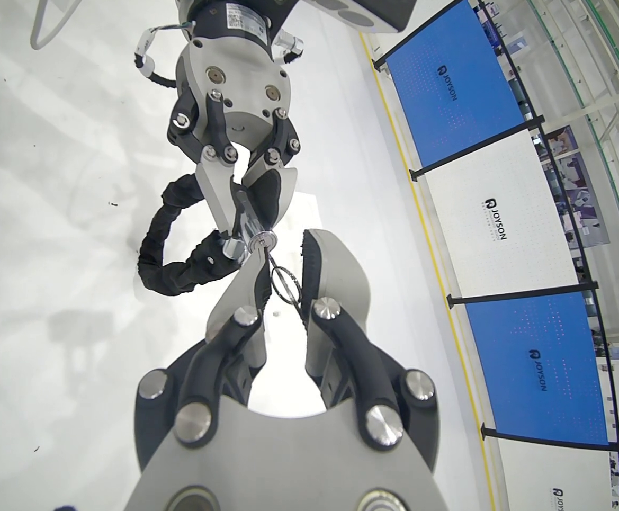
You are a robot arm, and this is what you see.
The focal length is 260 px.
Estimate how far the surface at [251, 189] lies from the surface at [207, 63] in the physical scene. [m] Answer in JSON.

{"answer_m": 0.08}

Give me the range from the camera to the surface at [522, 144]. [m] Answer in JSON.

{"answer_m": 2.23}

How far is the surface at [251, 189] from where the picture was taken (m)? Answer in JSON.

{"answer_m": 0.18}

